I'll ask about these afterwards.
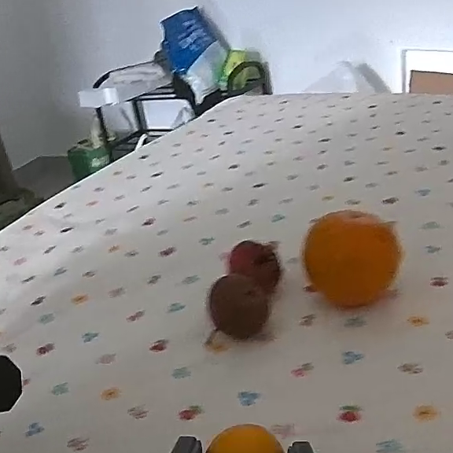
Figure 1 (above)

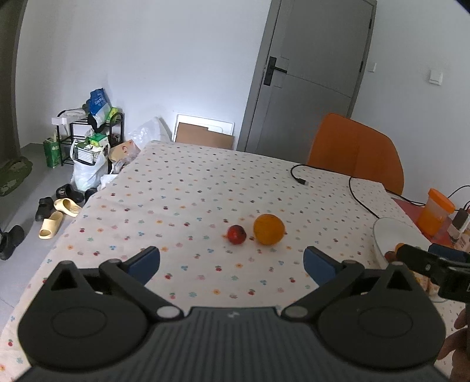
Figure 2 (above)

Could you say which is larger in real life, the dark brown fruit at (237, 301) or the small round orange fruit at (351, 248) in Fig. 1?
the small round orange fruit
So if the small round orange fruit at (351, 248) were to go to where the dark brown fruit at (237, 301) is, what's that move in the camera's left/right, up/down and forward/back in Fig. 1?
0.045m left, then 0.021m down, then 0.001m forward
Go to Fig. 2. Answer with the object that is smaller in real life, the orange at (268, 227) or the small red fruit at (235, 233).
the small red fruit
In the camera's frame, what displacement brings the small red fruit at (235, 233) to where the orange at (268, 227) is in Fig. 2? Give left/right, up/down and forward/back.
0.041m right, then 0.007m up, then 0.006m forward
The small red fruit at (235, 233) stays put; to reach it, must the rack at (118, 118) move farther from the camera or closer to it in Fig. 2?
closer
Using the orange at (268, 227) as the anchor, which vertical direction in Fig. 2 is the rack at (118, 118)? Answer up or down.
up
